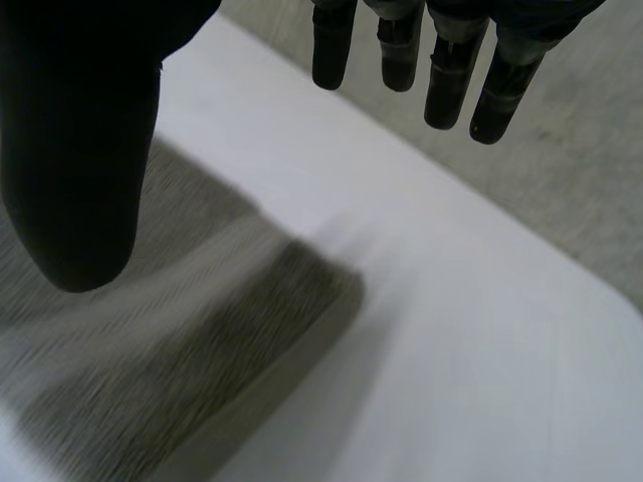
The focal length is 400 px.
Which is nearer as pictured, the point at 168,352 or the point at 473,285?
the point at 168,352

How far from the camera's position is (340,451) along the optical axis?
0.204m

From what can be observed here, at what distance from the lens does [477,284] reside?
0.371m

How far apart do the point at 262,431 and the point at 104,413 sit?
7.2 centimetres

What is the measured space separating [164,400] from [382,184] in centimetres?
32.4

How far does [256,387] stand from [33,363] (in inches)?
4.07

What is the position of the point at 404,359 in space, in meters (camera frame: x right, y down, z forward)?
(0.058, 0.082, 0.266)

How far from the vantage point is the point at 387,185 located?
1.462 feet

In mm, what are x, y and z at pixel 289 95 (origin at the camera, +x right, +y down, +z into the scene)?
(-37, -185, 515)

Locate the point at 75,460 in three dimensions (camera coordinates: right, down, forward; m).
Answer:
(-0.096, 0.089, 0.156)

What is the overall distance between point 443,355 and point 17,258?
0.887 ft

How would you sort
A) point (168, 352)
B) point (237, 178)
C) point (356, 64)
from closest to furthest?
point (168, 352) → point (237, 178) → point (356, 64)

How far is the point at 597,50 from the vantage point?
1.414 feet

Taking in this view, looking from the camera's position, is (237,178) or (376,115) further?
(376,115)

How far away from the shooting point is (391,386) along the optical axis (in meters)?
0.246

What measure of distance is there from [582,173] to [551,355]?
263 mm

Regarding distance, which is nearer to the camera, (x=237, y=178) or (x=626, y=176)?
(x=237, y=178)

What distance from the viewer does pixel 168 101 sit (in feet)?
1.241

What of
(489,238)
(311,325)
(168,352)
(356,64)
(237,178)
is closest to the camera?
(168,352)

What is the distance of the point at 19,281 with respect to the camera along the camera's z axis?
0.197m

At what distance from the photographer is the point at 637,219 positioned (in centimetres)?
47.6

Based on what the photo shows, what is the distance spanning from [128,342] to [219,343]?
4.7 cm

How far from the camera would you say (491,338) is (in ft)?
1.061
